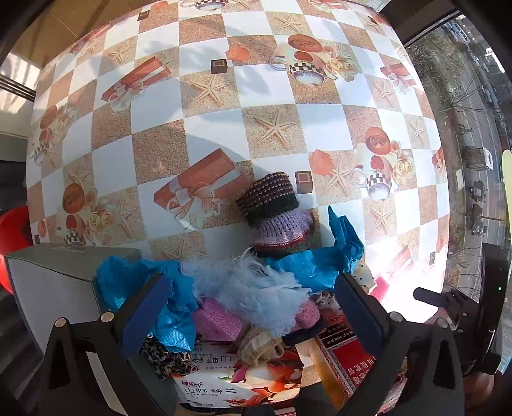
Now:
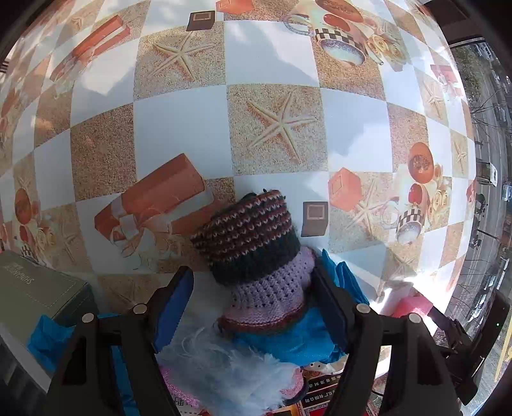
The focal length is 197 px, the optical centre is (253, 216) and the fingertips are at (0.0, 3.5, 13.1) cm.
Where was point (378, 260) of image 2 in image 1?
[358, 211]
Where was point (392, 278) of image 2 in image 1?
[375, 228]
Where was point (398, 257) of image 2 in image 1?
[375, 211]
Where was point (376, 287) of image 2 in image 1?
[363, 234]
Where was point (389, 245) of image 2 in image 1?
[363, 200]
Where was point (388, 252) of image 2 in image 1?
[365, 205]
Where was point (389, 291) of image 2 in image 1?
[376, 239]
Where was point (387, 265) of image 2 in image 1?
[366, 217]
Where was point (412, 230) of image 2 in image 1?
[382, 190]
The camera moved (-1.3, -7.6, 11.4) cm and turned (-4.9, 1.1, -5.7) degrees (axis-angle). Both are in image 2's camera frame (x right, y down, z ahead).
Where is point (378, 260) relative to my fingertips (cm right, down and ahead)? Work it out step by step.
Match in image 1: (358, 211)
Lens distortion: too large to triangulate
Estimated depth ≈ 13.8 cm
Right of the camera ≈ 10.5 cm
Down from the camera ≈ 3.7 cm
Offset = (right, down, depth) − fingertips = (10.5, 3.7, 13.8) − (0.0, 3.5, 13.1) = (10.5, 0.2, 0.7) cm
Between the fingers? no
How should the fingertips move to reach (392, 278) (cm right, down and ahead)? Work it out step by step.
Match in image 1: (375, 228)
Lens distortion: too large to triangulate
Estimated depth ≈ 14.6 cm
Right of the camera ≈ 13.2 cm
Down from the camera ≈ 5.9 cm
Offset = (right, down, depth) − fingertips = (13.2, 5.9, 14.6) − (0.0, 3.5, 13.1) = (13.2, 2.4, 1.5) cm
Between the fingers? no
